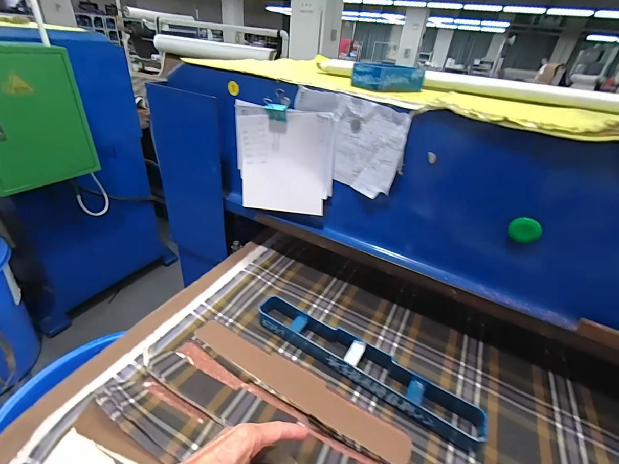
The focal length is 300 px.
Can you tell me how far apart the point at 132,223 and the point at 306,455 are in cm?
169.1

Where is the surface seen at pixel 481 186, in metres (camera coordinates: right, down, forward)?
(0.499, -0.131, 0.877)

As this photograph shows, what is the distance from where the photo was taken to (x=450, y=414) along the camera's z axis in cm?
43.9

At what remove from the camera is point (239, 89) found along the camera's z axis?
0.593m

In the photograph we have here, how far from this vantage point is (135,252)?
179.0cm

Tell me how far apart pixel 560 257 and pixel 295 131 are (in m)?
1.286

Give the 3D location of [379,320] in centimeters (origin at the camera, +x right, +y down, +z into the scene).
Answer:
(13.3, 16.7, 57.3)

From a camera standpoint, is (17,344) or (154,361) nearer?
(154,361)

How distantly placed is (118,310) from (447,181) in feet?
6.365

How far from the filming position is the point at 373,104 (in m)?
0.477

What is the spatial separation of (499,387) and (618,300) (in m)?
0.982

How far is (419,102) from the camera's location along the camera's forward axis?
44.3cm

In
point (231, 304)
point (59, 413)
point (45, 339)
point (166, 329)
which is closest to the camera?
point (59, 413)

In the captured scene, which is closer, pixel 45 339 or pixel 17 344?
pixel 17 344

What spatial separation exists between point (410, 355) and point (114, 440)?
1.428 feet

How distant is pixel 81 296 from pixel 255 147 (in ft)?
5.272

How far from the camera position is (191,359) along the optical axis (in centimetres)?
48.1

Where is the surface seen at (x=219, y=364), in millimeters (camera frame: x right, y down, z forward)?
(-142, 208, 477)

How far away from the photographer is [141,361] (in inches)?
18.18

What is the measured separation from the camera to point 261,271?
0.654 m

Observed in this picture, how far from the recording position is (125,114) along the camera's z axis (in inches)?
60.07

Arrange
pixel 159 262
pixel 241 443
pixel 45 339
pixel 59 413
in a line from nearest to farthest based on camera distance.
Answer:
pixel 241 443, pixel 59 413, pixel 45 339, pixel 159 262

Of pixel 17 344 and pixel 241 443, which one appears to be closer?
pixel 241 443
